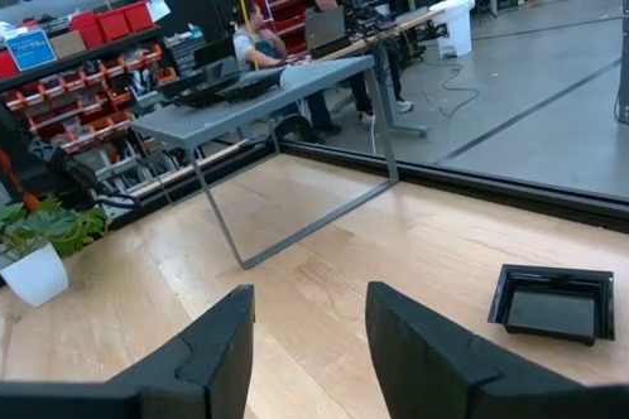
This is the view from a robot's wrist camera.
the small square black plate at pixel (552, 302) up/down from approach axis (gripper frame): Down: 8.3cm.
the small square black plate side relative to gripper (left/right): Right.
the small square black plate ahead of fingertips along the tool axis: 13.7cm.
